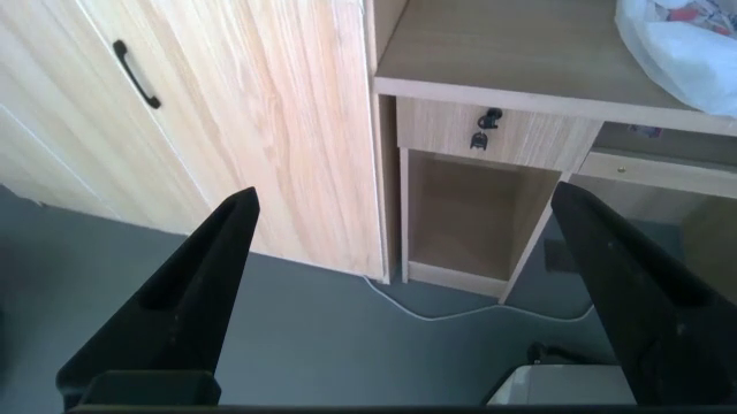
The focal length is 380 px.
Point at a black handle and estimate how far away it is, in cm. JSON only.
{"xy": [119, 46], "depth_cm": 58.5}
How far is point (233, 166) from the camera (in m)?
0.767
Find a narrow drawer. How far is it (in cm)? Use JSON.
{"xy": [538, 139], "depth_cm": 57.8}
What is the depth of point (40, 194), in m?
1.149
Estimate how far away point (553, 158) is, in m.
0.602
